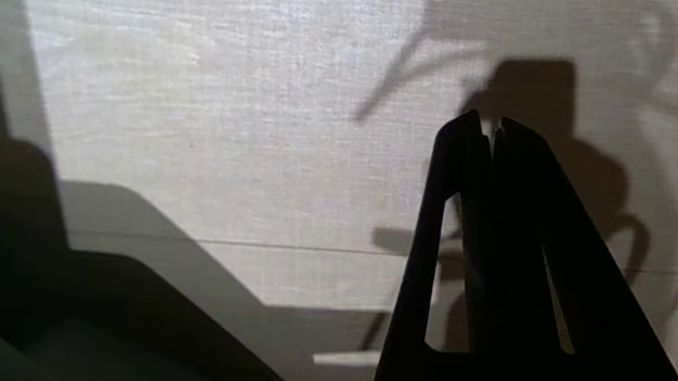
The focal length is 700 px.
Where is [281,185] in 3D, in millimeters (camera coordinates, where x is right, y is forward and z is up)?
(-38, 489, 4)

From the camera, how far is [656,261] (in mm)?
475

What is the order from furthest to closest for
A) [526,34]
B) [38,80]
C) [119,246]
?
[119,246]
[38,80]
[526,34]

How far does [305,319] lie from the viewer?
530mm

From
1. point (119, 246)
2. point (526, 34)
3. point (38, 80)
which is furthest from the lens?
point (119, 246)

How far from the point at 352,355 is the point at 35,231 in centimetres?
24.2

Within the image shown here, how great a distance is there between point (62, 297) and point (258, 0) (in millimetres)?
263

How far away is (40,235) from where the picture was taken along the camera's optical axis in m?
0.526

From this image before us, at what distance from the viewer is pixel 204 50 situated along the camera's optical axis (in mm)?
458

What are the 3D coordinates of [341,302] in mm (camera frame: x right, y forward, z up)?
(4, 520, -81)

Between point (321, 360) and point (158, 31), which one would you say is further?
point (321, 360)

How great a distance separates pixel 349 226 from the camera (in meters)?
0.495

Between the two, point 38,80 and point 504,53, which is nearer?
point 504,53

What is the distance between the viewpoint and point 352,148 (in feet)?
1.548

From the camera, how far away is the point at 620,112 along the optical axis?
1.435 ft

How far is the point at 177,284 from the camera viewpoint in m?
0.530

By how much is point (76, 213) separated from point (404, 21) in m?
0.266

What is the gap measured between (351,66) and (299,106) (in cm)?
4.4

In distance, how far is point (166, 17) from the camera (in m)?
0.453

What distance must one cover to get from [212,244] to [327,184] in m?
0.095

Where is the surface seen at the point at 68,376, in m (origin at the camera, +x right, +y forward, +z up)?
(-0.155, 0.438, -0.107)

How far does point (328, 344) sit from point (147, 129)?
7.96 inches

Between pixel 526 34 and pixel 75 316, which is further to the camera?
pixel 75 316
